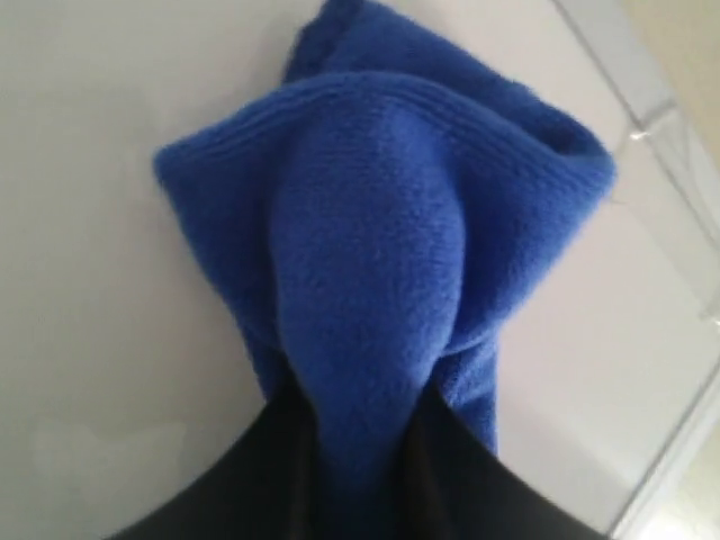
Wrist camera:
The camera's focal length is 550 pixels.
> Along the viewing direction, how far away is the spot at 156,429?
Approximately 11.4 centimeters.
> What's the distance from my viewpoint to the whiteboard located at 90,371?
Roughly 10.7 centimeters from the viewpoint.
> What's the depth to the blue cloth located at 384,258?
Roughly 8.8 centimeters.
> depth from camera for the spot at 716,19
Maybe 16.9 centimeters.
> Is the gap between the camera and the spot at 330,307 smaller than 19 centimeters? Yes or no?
Yes.
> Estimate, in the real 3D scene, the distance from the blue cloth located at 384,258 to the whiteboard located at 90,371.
Around 6.3 centimeters.
